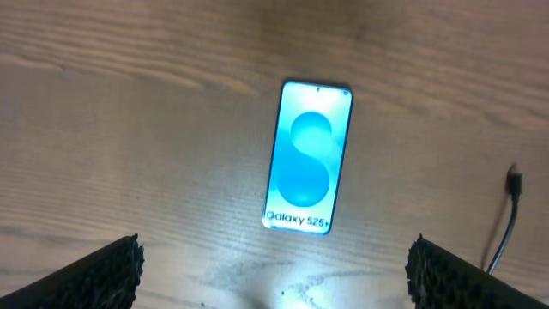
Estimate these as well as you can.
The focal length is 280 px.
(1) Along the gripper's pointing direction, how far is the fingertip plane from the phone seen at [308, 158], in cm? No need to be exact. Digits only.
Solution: 19
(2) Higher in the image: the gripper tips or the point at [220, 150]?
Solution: the point at [220, 150]
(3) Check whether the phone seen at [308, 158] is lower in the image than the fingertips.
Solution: no
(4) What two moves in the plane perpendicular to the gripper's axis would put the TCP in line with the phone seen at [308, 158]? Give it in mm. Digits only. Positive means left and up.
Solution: [-34, -61]
